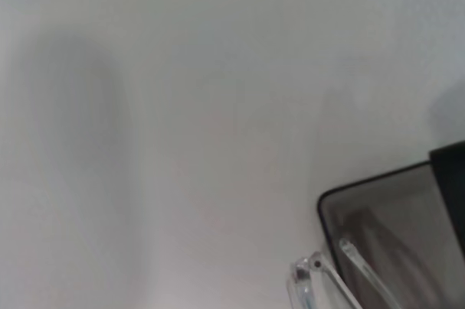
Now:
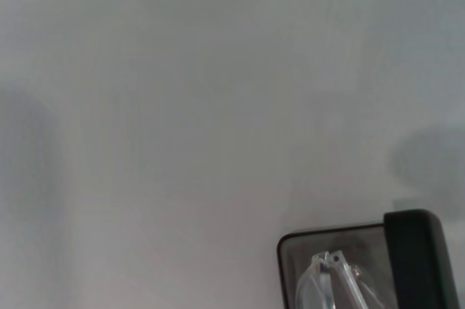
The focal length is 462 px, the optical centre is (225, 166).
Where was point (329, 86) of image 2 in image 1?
[409, 14]
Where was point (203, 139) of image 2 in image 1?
[269, 77]
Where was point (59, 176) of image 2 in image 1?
[120, 119]
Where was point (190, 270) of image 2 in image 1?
[258, 214]
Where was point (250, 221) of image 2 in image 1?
[320, 163]
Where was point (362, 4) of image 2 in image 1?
out of view
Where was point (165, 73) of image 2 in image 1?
[226, 6]
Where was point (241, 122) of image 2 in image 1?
[310, 58]
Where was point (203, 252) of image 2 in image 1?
[271, 196]
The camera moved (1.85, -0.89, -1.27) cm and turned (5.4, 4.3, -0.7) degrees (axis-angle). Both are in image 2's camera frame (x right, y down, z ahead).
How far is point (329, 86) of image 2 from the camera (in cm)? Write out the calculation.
Same point in image 1: (409, 14)
Lens distortion: small
Corrected for the turn = (409, 14) rotated by (-5.4, -4.3, 0.7) degrees = (367, 66)
Parallax in x = 367 - 329 = 38 px
Pixels from centre = 367 - 225 = 142 px
Depth = (focal length * move right - pixels from centre * move ahead) / parallax = (462 * 1.85 - 142 * (-1.27)) / 38 = (854.7 - (-180.34)) / 38 = 1035.04 / 38 = 27.2 cm
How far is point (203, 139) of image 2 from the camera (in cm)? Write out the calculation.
Same point in image 1: (269, 77)
Lens distortion: small
Corrected for the turn = (269, 77) rotated by (-5.4, -4.3, 0.7) degrees = (235, 122)
Parallax in x = 235 - 203 = 32 px
Pixels from centre = 235 - 225 = 10 px
Depth = (focal length * move right - pixels from centre * move ahead) / parallax = (462 * 1.85 - 10 * (-1.27)) / 32 = (854.7 - (-12.7)) / 32 = 867.4 / 32 = 27.1 cm
